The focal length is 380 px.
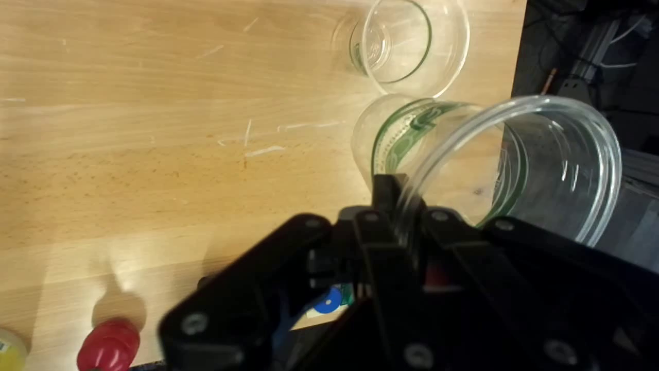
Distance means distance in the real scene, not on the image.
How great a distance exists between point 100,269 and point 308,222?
36.9 cm

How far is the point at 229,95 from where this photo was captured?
1.254 feet

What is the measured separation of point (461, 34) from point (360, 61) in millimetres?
126

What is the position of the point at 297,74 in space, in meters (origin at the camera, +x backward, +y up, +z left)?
(-0.395, 0.118, 0.034)

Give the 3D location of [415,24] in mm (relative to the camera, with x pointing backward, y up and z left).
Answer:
(-413, 177, -92)

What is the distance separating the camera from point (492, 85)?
46.7 centimetres

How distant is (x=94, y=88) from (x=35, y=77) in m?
0.04

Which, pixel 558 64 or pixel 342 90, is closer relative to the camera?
pixel 342 90

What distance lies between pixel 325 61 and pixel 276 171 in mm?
129

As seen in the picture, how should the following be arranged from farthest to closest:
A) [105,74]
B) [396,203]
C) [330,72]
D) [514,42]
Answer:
[514,42] → [330,72] → [105,74] → [396,203]

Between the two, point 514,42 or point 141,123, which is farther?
point 514,42

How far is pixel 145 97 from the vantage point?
362mm

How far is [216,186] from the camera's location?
1.329 ft

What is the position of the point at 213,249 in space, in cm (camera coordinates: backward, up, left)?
(-42.4, -7.0, 13.1)

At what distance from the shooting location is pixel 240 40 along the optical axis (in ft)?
1.21

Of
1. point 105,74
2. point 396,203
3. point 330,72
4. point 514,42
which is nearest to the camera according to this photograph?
point 396,203

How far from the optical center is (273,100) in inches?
15.57

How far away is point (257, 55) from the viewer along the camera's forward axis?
378 millimetres

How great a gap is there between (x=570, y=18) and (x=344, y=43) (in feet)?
4.47

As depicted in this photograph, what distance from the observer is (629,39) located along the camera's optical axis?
139.0 cm

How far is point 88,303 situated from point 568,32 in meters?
1.65

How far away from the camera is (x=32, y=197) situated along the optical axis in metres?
0.36

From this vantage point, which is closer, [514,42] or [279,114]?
[279,114]
